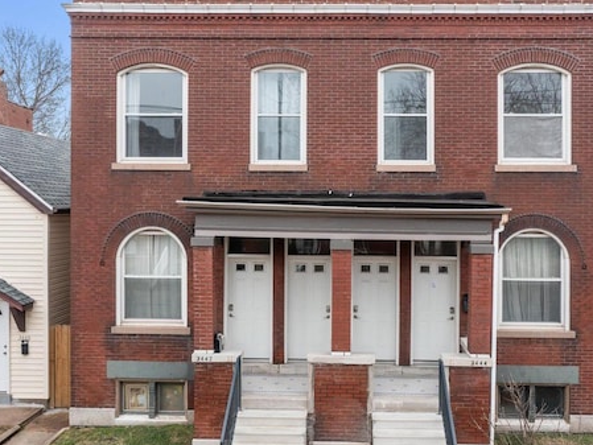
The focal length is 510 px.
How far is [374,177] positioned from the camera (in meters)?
10.3

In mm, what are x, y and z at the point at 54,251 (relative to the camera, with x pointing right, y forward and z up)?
(-5471, 12075, -647)

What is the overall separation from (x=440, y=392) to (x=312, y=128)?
5554 mm

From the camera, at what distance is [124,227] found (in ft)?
35.2

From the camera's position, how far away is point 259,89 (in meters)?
10.7

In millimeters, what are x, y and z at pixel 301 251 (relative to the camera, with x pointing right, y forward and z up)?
(119, 10540, -590)

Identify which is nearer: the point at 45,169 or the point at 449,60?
the point at 449,60

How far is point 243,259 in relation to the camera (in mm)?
10626

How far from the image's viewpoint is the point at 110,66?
35.1ft

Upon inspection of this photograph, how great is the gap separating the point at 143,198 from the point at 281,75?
381cm

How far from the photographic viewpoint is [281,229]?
9166 millimetres

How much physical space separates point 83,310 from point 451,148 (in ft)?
26.9

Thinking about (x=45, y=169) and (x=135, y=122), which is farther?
(x=45, y=169)

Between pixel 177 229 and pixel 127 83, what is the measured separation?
3250 millimetres

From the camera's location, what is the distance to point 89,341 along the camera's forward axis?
10.9 metres

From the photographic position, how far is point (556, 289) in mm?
10102

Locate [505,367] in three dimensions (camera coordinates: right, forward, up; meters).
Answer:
(4.15, 10.03, -2.88)

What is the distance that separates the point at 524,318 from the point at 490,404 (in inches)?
89.0

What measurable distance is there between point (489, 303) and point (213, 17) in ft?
25.4

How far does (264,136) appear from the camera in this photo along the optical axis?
35.0 feet
